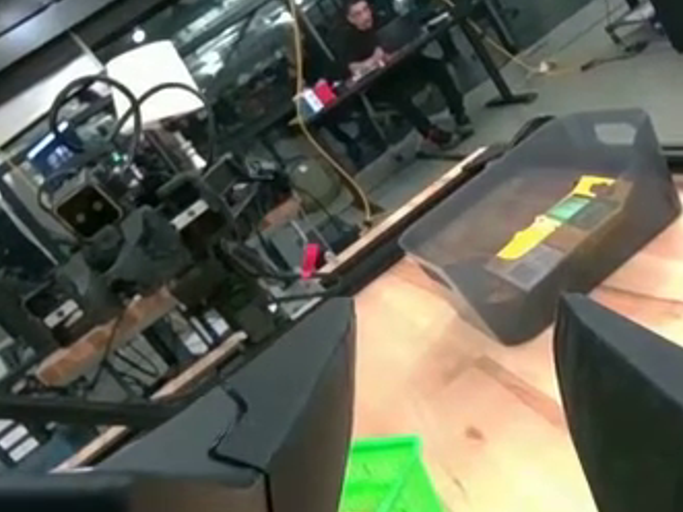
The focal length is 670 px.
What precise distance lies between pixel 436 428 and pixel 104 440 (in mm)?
507

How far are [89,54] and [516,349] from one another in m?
4.08

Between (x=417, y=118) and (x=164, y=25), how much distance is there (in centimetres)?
169.1

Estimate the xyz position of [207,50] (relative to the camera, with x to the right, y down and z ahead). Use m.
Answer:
(-0.833, -1.296, 4.226)

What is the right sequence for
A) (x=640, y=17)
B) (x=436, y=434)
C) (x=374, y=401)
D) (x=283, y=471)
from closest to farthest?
(x=283, y=471) → (x=436, y=434) → (x=374, y=401) → (x=640, y=17)

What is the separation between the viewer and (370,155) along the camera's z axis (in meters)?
4.43

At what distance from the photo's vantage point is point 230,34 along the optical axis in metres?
4.23

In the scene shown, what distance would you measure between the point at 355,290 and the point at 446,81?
12.316 feet

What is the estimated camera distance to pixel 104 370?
1713 millimetres

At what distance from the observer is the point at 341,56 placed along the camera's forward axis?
4.20 metres

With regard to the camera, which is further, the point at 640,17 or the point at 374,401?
the point at 640,17

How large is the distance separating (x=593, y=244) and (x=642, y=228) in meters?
0.04

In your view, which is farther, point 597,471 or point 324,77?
point 324,77

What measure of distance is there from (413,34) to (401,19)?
12.3 cm

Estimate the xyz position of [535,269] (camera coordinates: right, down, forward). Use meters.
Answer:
(0.137, 0.009, 0.463)

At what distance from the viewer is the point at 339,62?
13.756ft

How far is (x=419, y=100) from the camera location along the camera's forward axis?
14.210ft

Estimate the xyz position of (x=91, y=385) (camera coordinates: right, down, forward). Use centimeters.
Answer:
(-59.9, 30.9, 170.0)

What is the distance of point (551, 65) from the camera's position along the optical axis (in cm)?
439.3

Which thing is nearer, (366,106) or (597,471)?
(597,471)

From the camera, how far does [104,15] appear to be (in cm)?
398.2

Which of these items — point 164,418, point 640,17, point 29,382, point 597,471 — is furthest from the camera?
point 640,17

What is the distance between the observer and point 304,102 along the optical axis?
404.3cm
